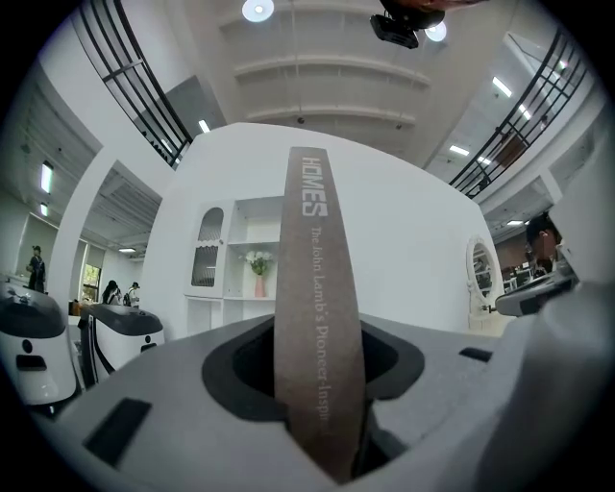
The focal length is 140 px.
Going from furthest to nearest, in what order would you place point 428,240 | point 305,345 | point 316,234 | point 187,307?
point 428,240, point 187,307, point 316,234, point 305,345

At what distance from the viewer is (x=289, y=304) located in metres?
0.081

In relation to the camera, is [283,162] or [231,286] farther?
[283,162]

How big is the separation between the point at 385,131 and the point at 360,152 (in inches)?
143.10

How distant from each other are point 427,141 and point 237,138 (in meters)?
5.418

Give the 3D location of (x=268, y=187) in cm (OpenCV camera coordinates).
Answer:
(-37.1, -50.5, 121.2)

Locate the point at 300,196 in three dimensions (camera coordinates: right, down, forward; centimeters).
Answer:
(-0.8, -3.8, 11.2)

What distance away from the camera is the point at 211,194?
1220 millimetres

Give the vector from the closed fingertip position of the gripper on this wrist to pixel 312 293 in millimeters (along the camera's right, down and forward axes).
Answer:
(-7, -24, -25)

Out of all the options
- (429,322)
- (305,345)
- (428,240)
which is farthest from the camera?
(428,240)

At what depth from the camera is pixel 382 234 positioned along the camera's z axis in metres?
1.038

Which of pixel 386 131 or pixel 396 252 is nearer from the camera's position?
pixel 396 252

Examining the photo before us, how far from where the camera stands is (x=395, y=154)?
3978mm

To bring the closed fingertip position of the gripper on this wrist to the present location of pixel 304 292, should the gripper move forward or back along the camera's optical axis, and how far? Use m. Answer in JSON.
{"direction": "back", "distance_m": 0.025}

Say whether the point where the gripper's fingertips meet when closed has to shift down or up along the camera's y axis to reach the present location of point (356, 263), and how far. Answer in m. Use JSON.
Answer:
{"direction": "down", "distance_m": 0.081}

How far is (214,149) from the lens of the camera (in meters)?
1.494

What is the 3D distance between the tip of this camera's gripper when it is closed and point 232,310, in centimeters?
87.8

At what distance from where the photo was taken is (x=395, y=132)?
11.147 feet

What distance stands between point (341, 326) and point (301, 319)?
2.4 centimetres

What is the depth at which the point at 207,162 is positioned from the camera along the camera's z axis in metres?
1.403

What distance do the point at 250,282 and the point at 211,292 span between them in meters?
0.282

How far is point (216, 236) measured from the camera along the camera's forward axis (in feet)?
2.628

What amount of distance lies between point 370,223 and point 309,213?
3.552 feet

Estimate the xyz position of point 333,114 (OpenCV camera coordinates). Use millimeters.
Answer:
(661, -3653, 3240)

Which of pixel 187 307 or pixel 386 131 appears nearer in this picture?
pixel 187 307

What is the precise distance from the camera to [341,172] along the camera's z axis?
1.255 m

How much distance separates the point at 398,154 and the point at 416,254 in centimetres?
479.0
